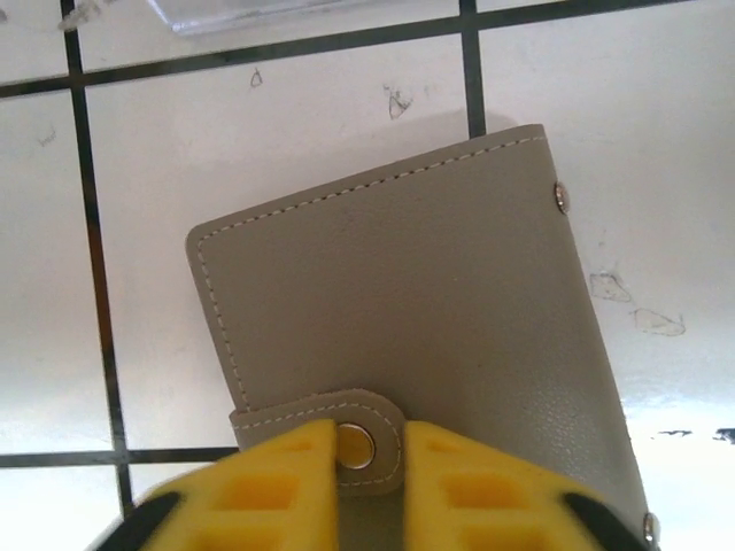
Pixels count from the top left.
Q1. How far does the camera sit from the metal snap at (354, 445)?
A1. Approximately 0.09 m

Q2. Give the depth of the card holder at (391, 299) relative to the camera.
A2. Approximately 0.09 m

Q3. What's the range from the camera to point (708, 413)?
A3. Approximately 0.10 m

